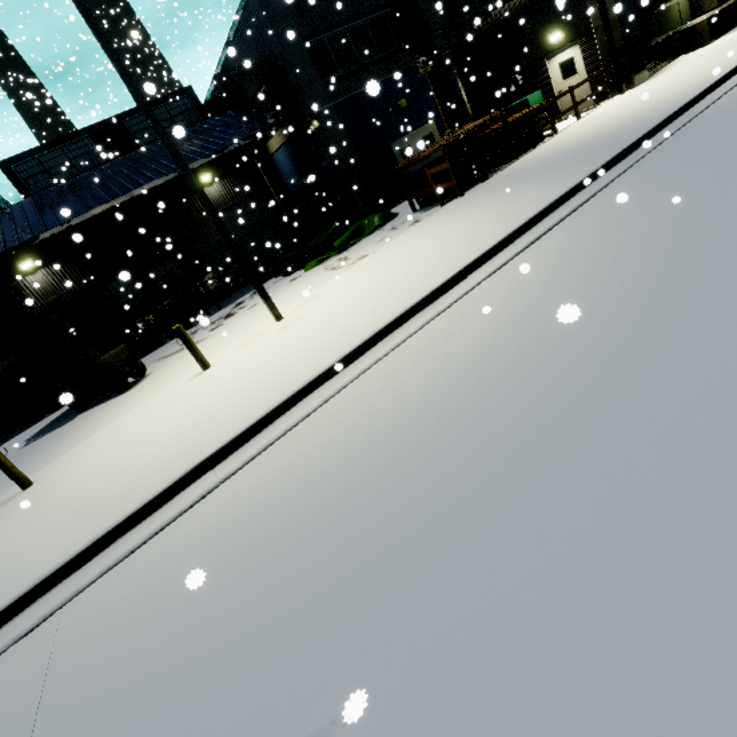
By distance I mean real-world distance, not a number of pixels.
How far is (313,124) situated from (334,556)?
19386 mm

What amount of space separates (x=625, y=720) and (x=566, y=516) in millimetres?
1077

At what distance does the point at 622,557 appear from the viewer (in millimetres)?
2460

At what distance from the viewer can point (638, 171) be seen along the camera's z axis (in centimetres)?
792

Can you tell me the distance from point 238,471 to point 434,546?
322cm

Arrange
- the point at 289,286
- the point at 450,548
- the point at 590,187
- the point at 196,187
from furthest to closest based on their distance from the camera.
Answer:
the point at 289,286 → the point at 196,187 → the point at 590,187 → the point at 450,548

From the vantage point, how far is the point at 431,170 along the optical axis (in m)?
13.3

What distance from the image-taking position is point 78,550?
5199 millimetres

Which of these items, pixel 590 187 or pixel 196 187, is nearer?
pixel 590 187

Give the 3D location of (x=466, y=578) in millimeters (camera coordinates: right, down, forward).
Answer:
(630, 1341, 2810)

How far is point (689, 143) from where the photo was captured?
25.9 ft

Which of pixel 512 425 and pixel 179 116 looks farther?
pixel 179 116

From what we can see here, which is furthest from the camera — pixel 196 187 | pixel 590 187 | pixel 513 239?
pixel 196 187

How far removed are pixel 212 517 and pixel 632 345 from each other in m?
4.70

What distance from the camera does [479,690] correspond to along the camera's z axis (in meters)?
2.28

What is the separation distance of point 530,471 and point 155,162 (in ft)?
69.5

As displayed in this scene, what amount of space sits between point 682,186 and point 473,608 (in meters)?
7.02

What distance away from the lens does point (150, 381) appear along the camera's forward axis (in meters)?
12.7

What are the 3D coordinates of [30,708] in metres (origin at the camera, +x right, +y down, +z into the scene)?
(-2.86, 2.86, 3.78)

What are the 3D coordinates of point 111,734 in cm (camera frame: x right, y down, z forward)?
(-180, 256, 315)

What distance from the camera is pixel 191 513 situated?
5.24 m

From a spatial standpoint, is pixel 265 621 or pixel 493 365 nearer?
pixel 265 621

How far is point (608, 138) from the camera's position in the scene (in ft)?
33.8
